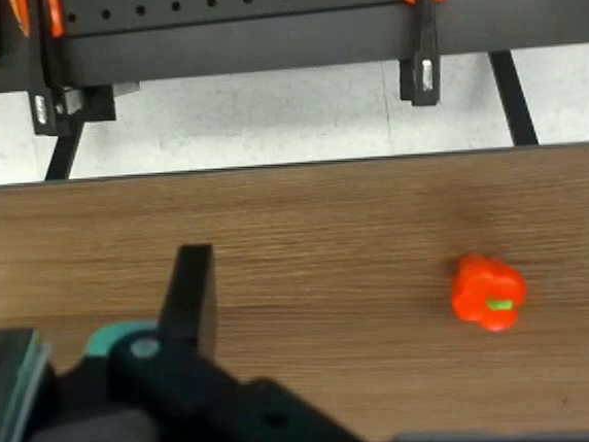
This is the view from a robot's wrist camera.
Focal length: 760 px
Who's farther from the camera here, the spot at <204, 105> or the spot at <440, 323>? The spot at <204, 105>.
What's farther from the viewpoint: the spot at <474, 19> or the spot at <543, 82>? The spot at <543, 82>.
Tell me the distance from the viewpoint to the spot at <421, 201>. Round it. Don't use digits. Fifty-seven centimetres.
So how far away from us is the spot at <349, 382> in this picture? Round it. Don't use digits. Sixty-one centimetres.
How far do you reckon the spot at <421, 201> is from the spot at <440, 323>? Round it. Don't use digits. Ten centimetres.
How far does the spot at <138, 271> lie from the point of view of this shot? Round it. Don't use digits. Sixty centimetres.
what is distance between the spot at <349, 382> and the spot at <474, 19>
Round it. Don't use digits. Thirty centimetres.
